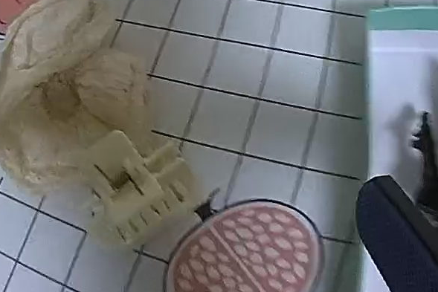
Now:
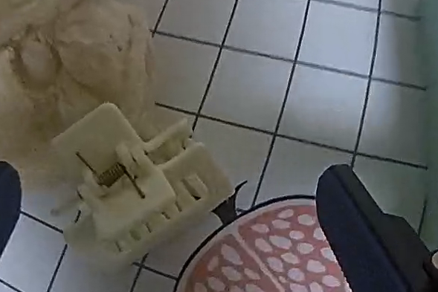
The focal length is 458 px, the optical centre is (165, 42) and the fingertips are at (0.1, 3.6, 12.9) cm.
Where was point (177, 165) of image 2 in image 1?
[165, 175]
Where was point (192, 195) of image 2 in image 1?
[177, 197]
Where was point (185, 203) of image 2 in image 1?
[172, 203]
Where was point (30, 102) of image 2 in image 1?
[56, 130]
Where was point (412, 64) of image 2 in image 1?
[351, 99]
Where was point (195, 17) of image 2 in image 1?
[182, 63]
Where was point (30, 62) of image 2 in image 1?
[55, 99]
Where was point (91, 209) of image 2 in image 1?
[104, 207]
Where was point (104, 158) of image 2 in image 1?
[115, 169]
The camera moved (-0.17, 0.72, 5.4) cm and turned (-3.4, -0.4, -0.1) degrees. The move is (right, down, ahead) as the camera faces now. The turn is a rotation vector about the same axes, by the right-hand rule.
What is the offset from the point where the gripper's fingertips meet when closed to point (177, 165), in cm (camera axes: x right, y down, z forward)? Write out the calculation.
In image 1: (165, 175)
Lens distortion: too large to triangulate
Depth by eye ≈ 12.5 cm
Right of the camera = (x - centre x) * depth / focal length = (177 - 165) * 12.5 / 458 = 0.3 cm
Down from the camera = (y - centre y) * depth / focal length = (165 - 42) * 12.5 / 458 = 3.4 cm
Offset = (right, down, depth) - fingertips = (0.3, 3.4, 12.5) - (0.1, 3.6, 12.9) = (0.2, -0.2, -0.4) cm
Between the fingers? yes
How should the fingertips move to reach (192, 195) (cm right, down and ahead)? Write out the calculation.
In image 1: (177, 197)
Lens distortion: too large to triangulate
Depth by eye ≈ 13.2 cm
Right of the camera ≈ 0.8 cm
Down from the camera ≈ 4.6 cm
Offset = (right, down, depth) - fingertips = (0.8, 4.6, 13.2) - (0.1, 3.6, 12.9) = (0.7, 1.0, 0.3) cm
Between the fingers? yes
